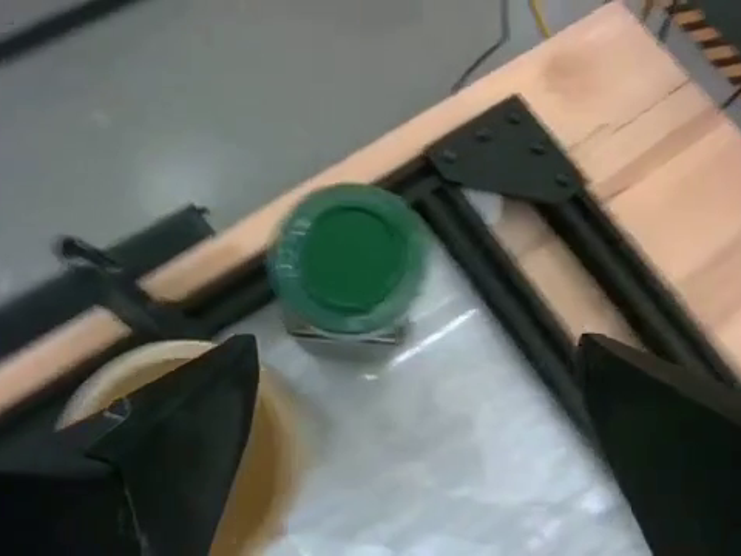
- estimated width of the green-lidded jar: 4.5 centimetres
- the green-lidded jar depth (from camera): 14.9 centimetres
